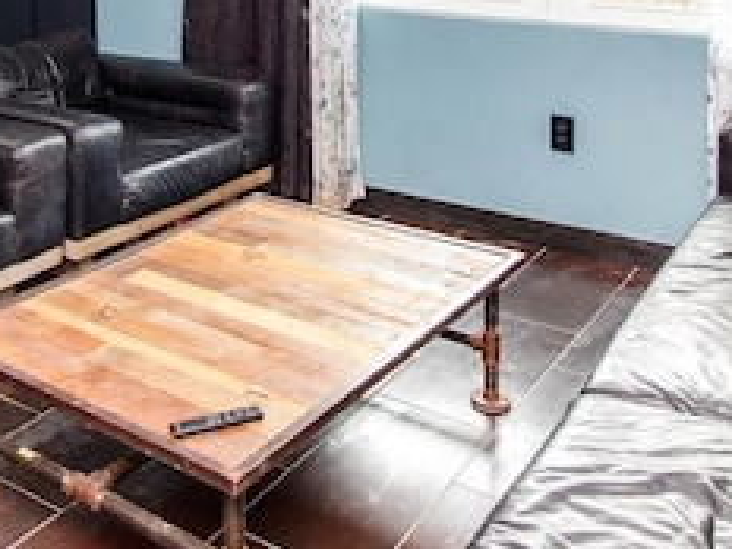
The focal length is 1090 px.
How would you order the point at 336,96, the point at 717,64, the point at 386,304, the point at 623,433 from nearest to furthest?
1. the point at 623,433
2. the point at 386,304
3. the point at 717,64
4. the point at 336,96

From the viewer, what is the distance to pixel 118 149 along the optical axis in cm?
360

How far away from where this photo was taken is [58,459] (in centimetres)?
256

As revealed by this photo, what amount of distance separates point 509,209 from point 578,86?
55 cm

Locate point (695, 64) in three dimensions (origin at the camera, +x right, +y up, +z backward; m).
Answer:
(1.10, 0.72, -3.81)

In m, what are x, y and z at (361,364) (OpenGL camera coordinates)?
(-0.02, -0.17, -2.21)

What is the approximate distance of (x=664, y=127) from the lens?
3.92 m

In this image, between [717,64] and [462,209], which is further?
[462,209]

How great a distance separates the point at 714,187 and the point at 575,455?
2.25 m

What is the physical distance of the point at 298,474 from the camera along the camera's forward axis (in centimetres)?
258

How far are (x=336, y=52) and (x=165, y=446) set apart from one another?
2.69 m

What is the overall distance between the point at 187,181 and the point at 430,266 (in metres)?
1.52

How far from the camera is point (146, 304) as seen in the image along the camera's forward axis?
244 centimetres

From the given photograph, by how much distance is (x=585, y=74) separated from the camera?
400 centimetres

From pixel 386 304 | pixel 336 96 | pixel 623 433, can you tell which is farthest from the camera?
pixel 336 96

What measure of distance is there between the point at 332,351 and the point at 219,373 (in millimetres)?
247

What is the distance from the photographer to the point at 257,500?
2.47 meters

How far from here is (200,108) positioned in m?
4.30

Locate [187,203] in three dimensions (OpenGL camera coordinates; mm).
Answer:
(-673, 268, -4059)

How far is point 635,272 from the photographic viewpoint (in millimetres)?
3941

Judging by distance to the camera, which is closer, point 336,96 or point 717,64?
point 717,64

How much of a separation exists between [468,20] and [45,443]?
2.36 meters
